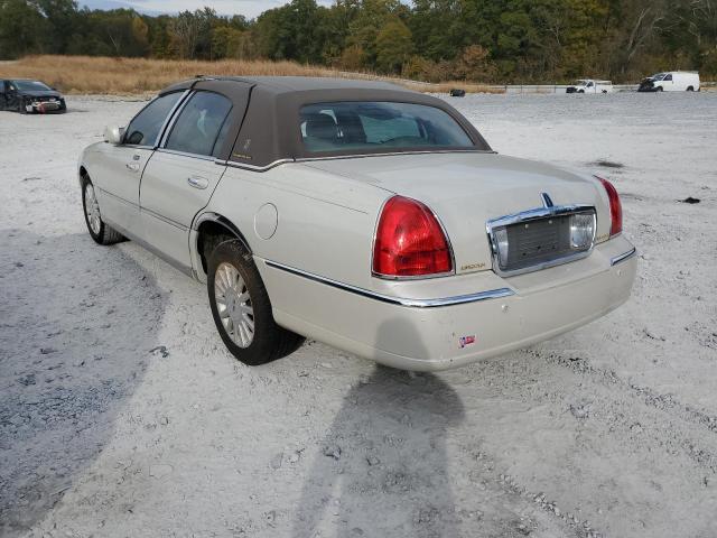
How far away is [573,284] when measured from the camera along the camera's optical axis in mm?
2861

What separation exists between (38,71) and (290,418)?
156 ft

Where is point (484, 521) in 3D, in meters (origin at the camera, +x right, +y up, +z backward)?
(0.48, -0.96, -2.26)

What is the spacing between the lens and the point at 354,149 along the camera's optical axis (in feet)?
11.1

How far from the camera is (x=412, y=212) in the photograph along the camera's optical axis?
253 cm

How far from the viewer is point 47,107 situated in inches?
858

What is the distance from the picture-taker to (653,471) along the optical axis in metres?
2.54

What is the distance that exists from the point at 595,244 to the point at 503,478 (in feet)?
4.46

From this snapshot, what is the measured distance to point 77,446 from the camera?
273cm

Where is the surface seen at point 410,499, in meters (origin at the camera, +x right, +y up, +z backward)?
(0.21, -0.92, -2.38)

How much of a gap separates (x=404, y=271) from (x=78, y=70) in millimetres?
51336

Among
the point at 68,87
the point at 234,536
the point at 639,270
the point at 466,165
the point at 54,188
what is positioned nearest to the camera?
the point at 234,536

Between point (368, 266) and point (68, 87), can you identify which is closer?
point (368, 266)

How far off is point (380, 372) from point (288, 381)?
526 millimetres

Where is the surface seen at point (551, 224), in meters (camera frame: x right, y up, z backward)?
(0.94, 0.22, -2.88)

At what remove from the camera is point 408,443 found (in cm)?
275

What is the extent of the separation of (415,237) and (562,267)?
2.87ft

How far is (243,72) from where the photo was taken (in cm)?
3922

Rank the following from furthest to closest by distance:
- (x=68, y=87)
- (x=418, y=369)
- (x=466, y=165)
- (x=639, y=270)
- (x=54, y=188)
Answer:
(x=68, y=87) → (x=54, y=188) → (x=639, y=270) → (x=466, y=165) → (x=418, y=369)

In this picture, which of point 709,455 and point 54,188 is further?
point 54,188

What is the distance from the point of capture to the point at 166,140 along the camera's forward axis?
165 inches

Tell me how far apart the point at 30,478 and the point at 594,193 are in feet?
9.85

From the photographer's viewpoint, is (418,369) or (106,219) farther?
(106,219)
